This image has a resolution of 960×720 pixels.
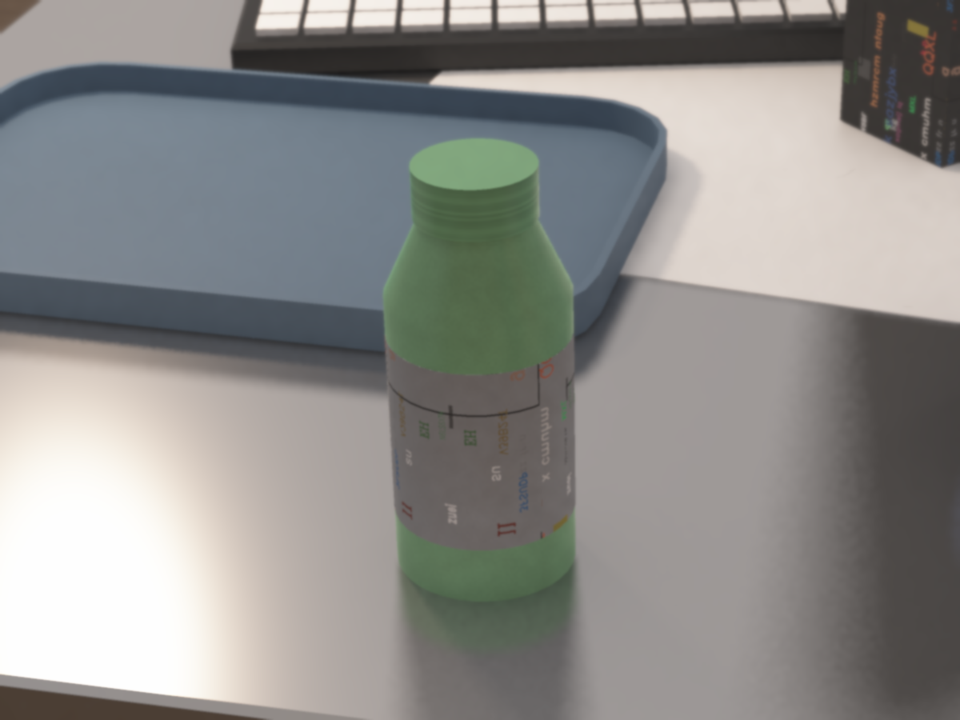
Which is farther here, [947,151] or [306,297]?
[947,151]

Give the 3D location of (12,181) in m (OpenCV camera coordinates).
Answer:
(-0.164, -0.063, 0.762)

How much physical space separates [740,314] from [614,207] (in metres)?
0.081

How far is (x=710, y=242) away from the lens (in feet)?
2.326

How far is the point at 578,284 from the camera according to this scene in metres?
0.678

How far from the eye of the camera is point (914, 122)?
0.759m

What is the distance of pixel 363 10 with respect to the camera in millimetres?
868

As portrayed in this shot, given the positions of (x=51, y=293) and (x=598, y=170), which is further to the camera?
(x=598, y=170)

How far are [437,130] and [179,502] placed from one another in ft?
0.831

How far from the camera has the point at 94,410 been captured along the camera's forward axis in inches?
24.56

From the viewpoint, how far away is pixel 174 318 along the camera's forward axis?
0.663m

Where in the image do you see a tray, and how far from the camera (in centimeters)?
(281, 193), 74.6 centimeters

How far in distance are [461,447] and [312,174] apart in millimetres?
266

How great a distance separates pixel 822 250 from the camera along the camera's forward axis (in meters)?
0.701

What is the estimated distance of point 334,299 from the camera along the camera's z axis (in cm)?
67.3

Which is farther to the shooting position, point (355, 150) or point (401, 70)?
point (401, 70)

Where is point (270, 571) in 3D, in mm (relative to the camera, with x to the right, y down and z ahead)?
(-53, 53, 548)

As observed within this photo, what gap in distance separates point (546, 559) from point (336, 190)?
0.806ft
